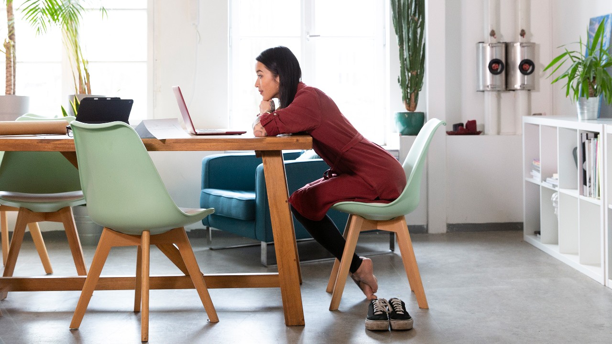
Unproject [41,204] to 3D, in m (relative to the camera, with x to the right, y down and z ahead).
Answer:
(-1.42, 0.17, 3.20)

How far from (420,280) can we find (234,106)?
9.22 feet

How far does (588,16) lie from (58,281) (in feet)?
13.0

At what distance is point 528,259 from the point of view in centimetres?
390

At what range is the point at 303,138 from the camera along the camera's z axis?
2477mm

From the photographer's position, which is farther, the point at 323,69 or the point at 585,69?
the point at 323,69

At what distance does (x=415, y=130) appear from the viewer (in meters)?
4.80

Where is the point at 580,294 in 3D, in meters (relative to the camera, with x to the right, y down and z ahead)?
(1.44, 0.64, 3.10)

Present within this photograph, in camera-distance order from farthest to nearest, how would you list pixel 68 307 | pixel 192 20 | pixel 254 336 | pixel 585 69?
pixel 192 20
pixel 585 69
pixel 68 307
pixel 254 336

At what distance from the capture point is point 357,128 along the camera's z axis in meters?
5.28

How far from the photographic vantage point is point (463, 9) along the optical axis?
507 cm

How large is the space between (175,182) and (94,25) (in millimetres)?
1495

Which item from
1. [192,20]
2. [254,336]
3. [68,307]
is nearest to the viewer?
[254,336]

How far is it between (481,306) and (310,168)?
4.80ft

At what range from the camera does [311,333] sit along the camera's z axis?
2.55 metres

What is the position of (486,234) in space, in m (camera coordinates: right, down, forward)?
(1.44, 0.50, 4.75)

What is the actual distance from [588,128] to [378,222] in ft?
4.85

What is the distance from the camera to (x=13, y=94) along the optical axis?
177 inches

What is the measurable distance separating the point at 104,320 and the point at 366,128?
3.19m

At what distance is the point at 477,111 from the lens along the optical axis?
5129mm

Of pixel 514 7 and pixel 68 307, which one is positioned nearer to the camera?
pixel 68 307

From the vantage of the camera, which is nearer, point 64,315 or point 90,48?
point 64,315

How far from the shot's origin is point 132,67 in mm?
5016
